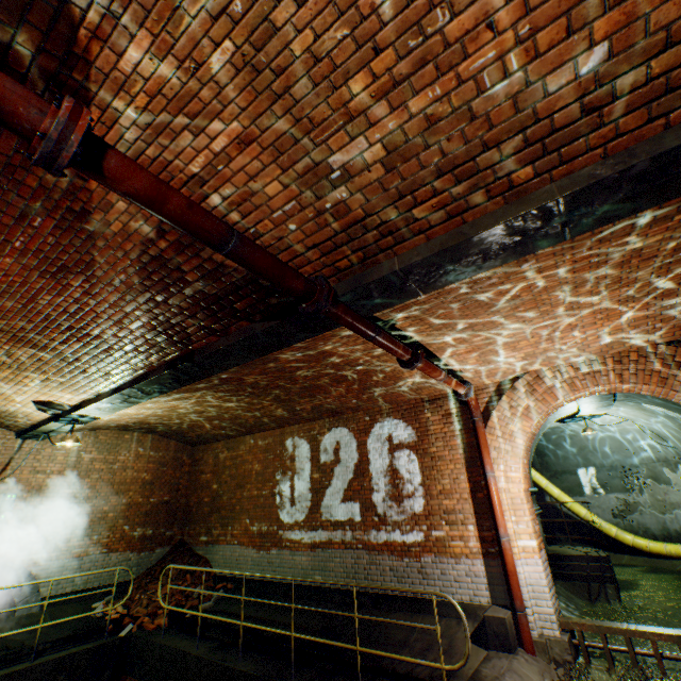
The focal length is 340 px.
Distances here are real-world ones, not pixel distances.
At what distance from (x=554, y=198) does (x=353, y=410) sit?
6895 mm

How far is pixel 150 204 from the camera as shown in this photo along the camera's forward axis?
204 centimetres

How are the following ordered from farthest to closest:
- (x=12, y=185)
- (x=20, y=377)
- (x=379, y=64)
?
(x=20, y=377), (x=12, y=185), (x=379, y=64)

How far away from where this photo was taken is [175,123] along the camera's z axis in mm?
2236

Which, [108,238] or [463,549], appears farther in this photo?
[463,549]

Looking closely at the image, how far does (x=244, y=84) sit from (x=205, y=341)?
3.12m

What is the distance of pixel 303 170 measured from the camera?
249 centimetres

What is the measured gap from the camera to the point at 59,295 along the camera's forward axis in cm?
388

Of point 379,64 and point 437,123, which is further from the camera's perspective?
point 437,123

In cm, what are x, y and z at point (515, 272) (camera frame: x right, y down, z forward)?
(191, -74, 371)

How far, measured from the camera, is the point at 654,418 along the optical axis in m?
10.2

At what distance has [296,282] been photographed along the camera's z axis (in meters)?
2.91

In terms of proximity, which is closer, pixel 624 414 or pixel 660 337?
pixel 660 337

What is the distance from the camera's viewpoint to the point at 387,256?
3.09 metres

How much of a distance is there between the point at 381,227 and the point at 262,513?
30.0 ft

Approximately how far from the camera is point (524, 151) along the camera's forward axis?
2.27 metres

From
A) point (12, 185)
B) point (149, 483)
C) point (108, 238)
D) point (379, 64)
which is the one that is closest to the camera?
point (379, 64)

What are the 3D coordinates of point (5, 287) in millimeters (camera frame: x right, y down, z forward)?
(-3682, -579, 3746)

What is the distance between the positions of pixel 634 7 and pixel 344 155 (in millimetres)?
1633

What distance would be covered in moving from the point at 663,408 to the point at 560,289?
7.71 metres

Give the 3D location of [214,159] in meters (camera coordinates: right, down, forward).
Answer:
(-0.91, -1.30, 2.45)

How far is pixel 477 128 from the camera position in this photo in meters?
2.18

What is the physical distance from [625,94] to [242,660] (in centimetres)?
876
